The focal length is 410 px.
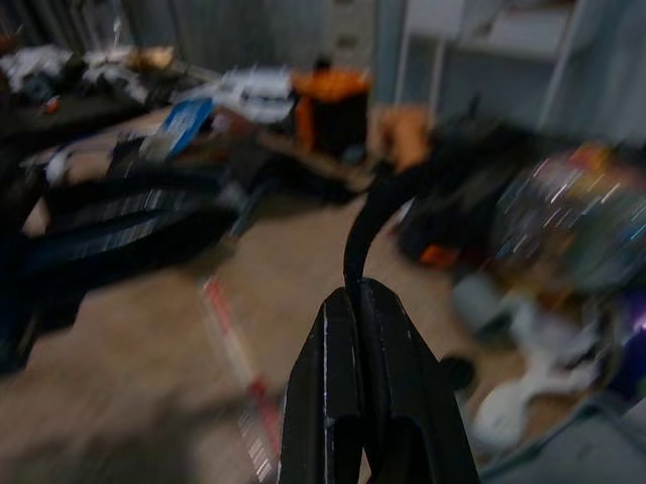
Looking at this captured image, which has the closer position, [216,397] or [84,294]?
[84,294]

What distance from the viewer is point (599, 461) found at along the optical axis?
0.174 meters

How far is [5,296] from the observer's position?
12.7 centimetres

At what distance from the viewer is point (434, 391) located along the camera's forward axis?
0.070m

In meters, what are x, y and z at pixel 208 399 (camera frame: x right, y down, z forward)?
(-0.065, 0.092, 0.230)

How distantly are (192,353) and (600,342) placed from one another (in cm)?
23.2

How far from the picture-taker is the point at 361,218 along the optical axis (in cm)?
10.7

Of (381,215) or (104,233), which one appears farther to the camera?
(104,233)

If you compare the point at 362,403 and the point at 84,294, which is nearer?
the point at 362,403

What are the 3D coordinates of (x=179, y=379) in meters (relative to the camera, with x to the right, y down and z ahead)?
(-0.086, 0.086, 0.243)

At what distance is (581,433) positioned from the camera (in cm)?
18.4

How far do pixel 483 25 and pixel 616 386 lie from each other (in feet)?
4.127

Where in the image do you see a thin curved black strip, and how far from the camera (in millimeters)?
(367,223), 106 millimeters

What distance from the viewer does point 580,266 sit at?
20.8 centimetres

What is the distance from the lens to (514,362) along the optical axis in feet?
0.775

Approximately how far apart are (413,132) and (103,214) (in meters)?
0.344

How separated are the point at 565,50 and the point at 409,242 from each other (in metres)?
1.070

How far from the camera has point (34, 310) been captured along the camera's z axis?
0.442 ft
